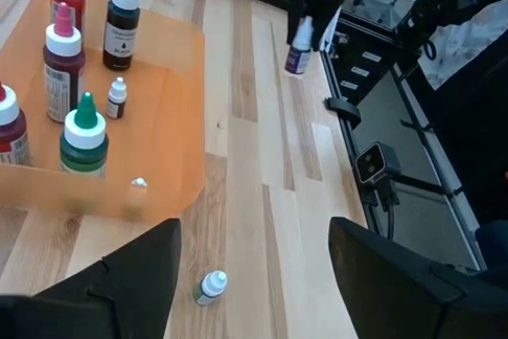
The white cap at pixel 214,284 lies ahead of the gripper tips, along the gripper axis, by 13 centimeters.
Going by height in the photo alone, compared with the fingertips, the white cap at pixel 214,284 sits lower.
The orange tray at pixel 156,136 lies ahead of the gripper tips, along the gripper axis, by 28 centimeters.
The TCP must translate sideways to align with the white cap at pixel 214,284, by 2 centimeters to the left.
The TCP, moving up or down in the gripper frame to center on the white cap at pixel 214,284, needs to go 12 centimeters down.
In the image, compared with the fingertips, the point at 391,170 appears higher.
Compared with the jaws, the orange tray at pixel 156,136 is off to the left.
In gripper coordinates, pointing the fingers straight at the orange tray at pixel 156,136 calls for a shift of 9 centimeters to the left and 3 centimeters down.
